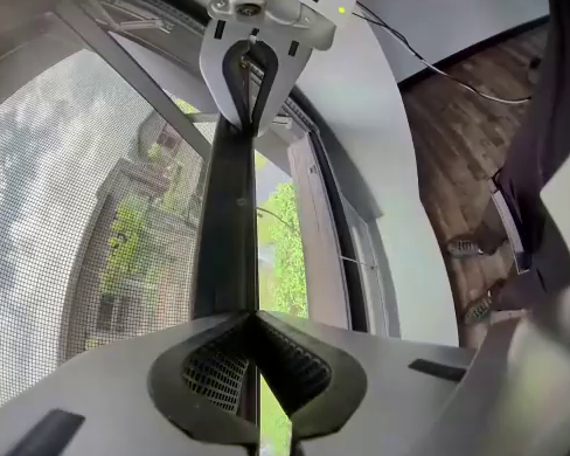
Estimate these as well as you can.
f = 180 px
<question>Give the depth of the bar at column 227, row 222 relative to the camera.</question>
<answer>Approx. 4.7 in</answer>
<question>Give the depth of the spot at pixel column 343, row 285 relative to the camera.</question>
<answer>Approx. 12.4 in</answer>
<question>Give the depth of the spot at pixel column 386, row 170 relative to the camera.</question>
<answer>Approx. 27.2 in</answer>
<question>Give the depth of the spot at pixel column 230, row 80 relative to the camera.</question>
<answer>Approx. 4.8 in</answer>
